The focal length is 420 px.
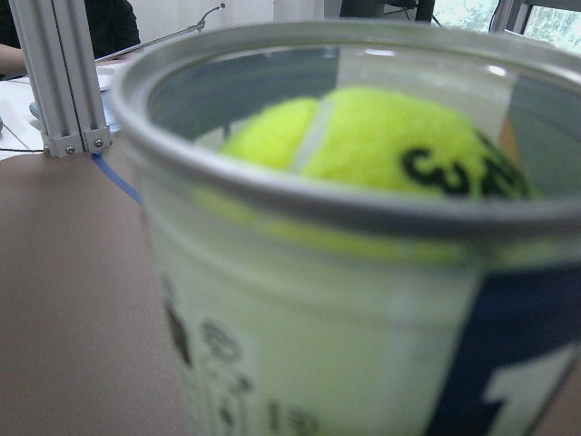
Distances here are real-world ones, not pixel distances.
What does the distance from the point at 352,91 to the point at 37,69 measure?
0.404 m

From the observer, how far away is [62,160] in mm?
472

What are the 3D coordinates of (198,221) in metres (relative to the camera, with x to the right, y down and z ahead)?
(-0.023, 0.000, 0.104)

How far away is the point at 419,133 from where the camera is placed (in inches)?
5.47

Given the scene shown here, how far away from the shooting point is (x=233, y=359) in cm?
11.6

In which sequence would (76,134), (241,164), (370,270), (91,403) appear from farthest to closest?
1. (76,134)
2. (91,403)
3. (241,164)
4. (370,270)

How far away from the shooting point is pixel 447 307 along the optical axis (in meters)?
0.094

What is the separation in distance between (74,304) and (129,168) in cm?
20.5

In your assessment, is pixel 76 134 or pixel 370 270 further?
pixel 76 134

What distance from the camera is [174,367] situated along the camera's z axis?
10.47 inches

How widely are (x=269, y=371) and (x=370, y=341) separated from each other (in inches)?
1.16

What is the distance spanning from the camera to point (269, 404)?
0.115 m

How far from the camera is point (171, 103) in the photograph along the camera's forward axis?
5.37 inches

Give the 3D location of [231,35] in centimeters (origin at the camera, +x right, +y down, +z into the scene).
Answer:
(-2.1, -6.5, 14.9)

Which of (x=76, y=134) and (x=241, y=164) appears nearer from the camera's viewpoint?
(x=241, y=164)

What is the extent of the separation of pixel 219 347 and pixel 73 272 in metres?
0.261

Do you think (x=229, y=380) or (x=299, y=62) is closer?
(x=229, y=380)

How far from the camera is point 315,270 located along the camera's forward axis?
95 mm

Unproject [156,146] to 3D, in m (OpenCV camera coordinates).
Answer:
(-0.033, -0.018, 0.104)

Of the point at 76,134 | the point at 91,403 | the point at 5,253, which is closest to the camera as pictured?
the point at 91,403

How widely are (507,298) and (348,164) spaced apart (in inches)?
2.32

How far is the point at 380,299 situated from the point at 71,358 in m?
0.246

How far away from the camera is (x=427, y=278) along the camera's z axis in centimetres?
9.1
